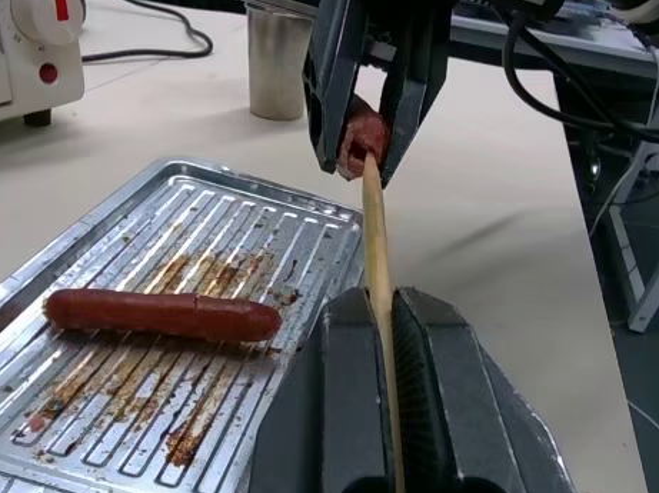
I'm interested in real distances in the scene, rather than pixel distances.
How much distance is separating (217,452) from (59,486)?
48mm

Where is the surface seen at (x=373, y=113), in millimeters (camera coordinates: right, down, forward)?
(13, -39, 170)

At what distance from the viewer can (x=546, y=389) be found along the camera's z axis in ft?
0.77

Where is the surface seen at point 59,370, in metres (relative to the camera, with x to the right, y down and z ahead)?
(-0.101, 0.047, 0.210)

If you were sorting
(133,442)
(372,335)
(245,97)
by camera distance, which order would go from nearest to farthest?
(372,335)
(133,442)
(245,97)

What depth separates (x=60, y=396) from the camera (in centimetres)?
19.9

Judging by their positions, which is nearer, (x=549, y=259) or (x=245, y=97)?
(x=549, y=259)

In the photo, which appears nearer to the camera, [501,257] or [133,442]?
[133,442]

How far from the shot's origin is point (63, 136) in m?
0.40

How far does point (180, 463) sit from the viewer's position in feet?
0.59

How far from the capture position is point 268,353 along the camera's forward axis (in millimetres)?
231

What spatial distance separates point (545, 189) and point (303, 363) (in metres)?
0.39

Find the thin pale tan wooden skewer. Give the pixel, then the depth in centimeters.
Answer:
[378,250], 11.1 centimeters

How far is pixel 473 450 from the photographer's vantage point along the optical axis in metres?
0.06

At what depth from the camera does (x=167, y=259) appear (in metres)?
0.28

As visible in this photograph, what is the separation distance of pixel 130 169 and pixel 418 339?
0.33 metres

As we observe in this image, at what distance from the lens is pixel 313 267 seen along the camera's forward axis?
289 millimetres

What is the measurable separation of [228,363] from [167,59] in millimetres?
457
